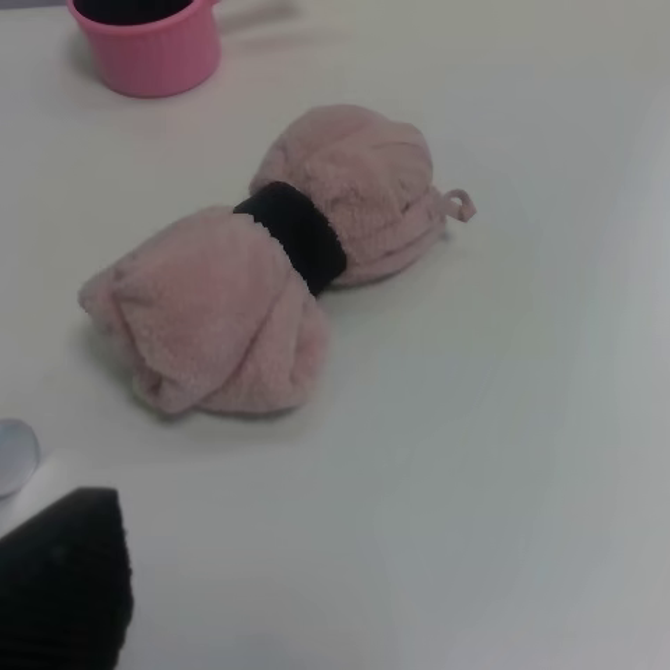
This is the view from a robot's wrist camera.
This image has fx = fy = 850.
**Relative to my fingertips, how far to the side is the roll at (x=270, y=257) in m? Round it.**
Left by 0.08 m

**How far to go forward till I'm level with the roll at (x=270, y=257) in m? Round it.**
0.28 m

